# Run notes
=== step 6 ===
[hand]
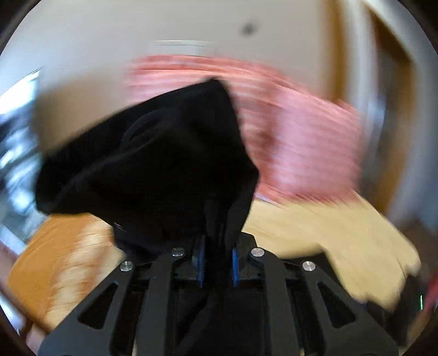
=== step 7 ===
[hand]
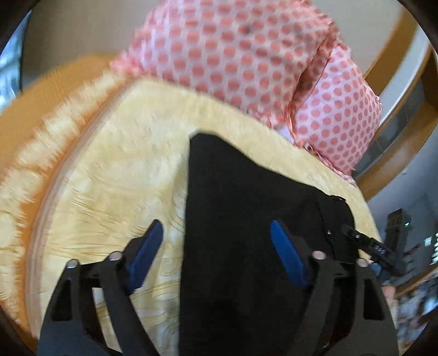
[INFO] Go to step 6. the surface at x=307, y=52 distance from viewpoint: 0.481 meters.
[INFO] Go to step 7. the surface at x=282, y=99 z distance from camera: 0.399 meters.
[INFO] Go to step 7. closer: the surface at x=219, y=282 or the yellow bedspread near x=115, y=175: The surface at x=219, y=282.
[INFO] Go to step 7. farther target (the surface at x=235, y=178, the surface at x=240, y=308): The surface at x=235, y=178.
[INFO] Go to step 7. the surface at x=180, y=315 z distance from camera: 0.095 meters.
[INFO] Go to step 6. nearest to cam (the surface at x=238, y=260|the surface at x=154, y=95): The surface at x=238, y=260.
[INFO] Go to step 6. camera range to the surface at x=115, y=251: 0.271 meters.
